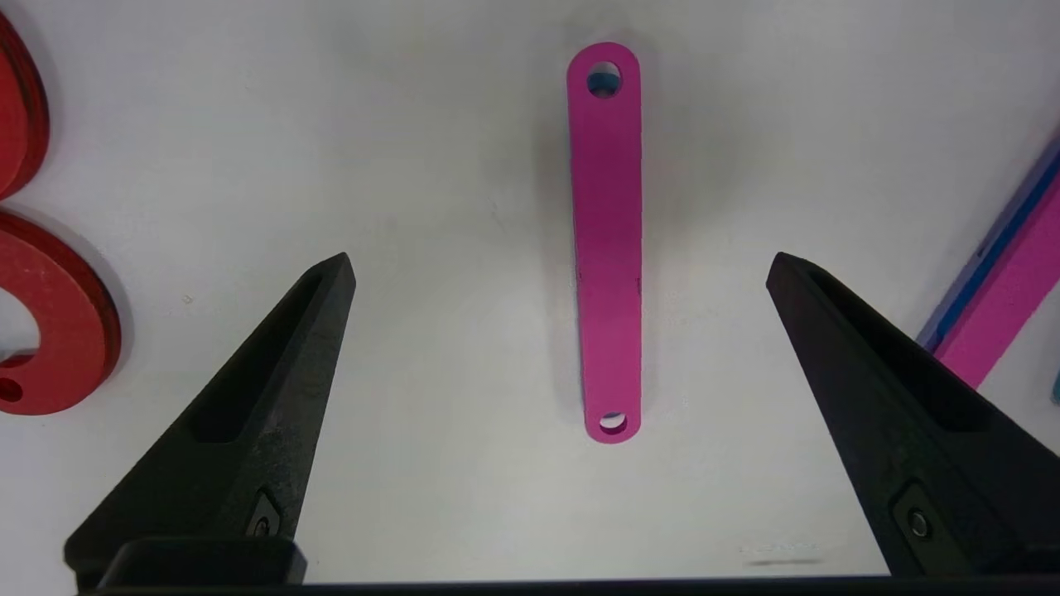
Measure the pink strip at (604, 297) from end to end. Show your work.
True size ≈ 13.0 cm
Edges: (603, 43), (606, 442)
Size in the image = √((606 - 603)² + (442 - 43)²) = 399 px
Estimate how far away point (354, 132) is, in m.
0.15
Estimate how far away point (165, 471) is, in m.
0.07
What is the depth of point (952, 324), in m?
0.18
